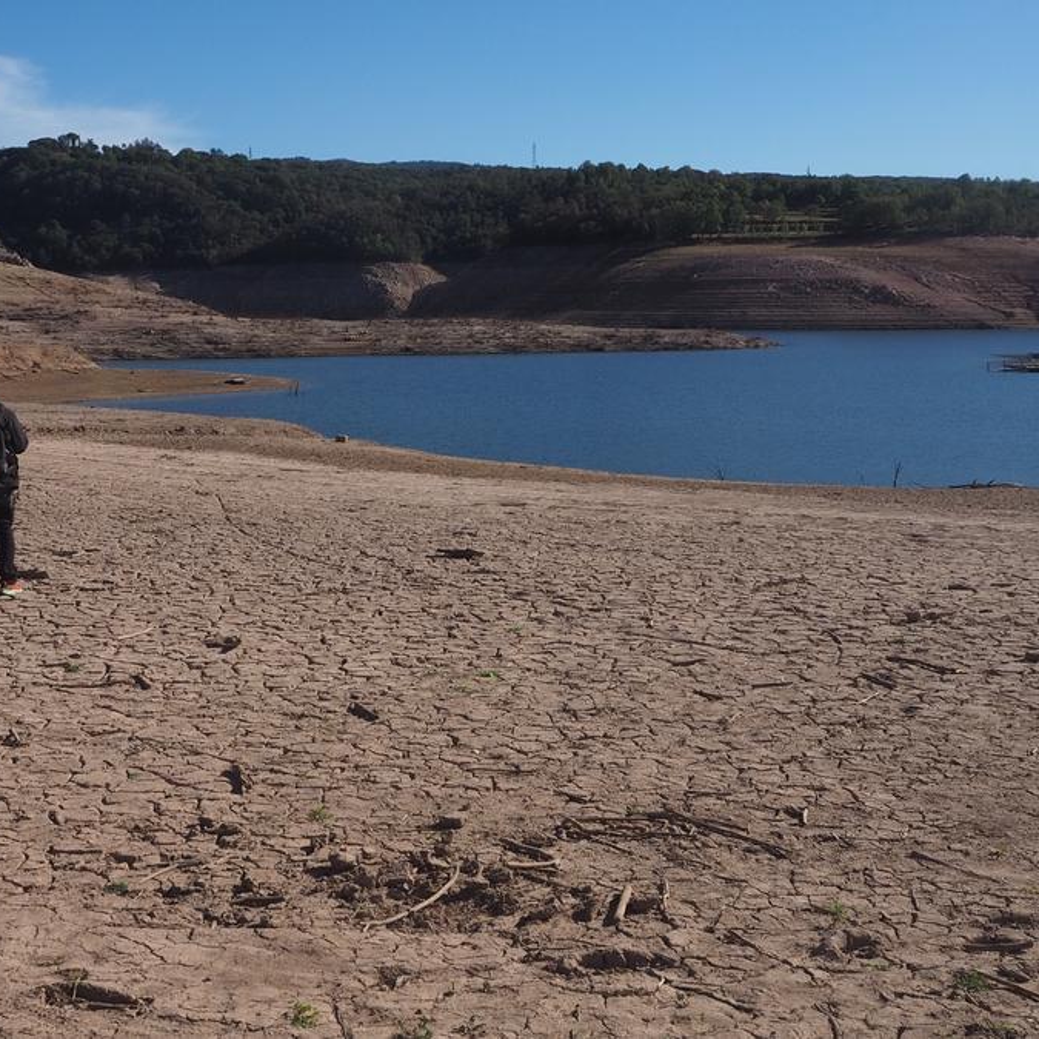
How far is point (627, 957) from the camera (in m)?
4.680
